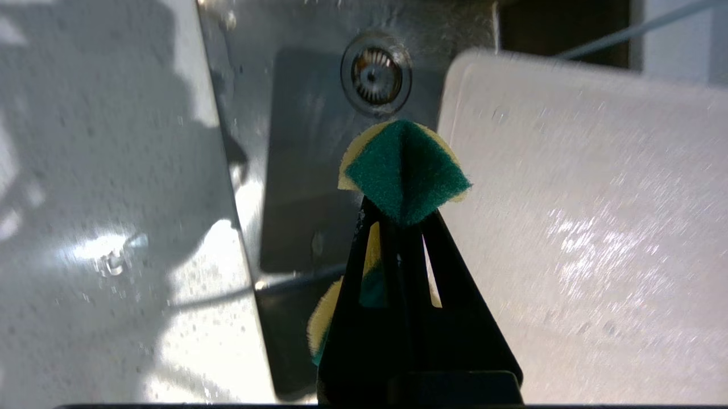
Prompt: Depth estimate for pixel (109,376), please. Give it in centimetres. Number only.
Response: 24.0

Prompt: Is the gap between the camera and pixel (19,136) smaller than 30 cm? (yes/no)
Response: yes

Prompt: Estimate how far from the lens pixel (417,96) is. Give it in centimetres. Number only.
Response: 59.4

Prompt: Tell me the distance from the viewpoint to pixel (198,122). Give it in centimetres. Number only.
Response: 25.3

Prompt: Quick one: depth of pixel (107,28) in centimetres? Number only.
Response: 22.5

